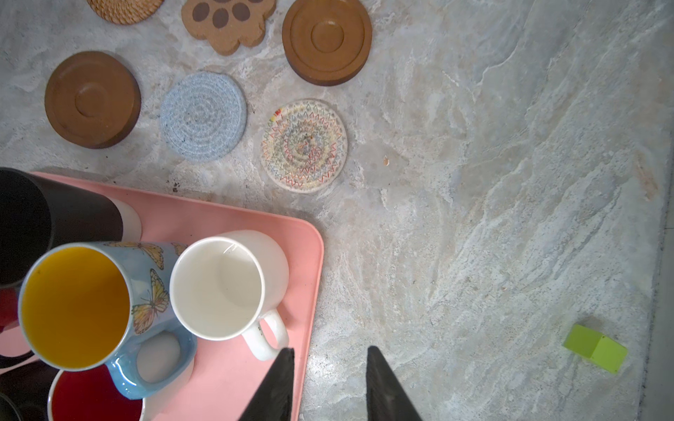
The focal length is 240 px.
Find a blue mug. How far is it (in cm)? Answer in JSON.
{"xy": [94, 303], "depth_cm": 21.5}
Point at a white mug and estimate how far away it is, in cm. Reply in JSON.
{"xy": [228, 287], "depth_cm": 28.0}
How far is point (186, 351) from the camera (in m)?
0.251
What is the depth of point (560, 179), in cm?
29.0
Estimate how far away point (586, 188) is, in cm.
29.0
